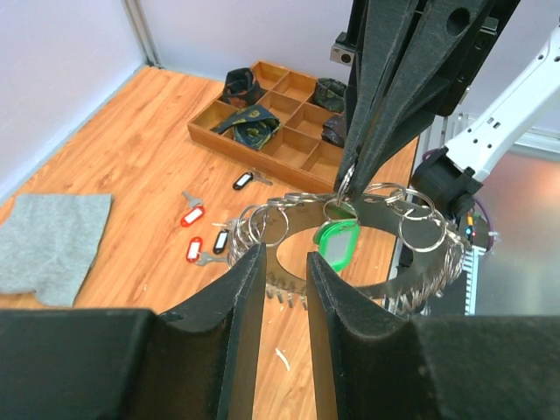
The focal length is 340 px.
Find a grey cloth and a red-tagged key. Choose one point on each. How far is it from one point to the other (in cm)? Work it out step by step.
Grey cloth: at (51, 234), depth ≈ 57.3 cm
Red-tagged key: at (195, 245), depth ≈ 57.4 cm
Difference across the image ≈ 24.7 cm
Depth difference = 57.4 − 57.3 = 0.1 cm
Distance = √(difference across the image² + depth difference²) = √(24.7² + 0.1²) = 24.7 cm
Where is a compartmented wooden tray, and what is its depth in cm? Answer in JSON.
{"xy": [294, 157], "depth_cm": 68.4}
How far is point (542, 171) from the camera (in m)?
0.657
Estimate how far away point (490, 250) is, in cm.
55.9
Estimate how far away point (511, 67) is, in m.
0.647
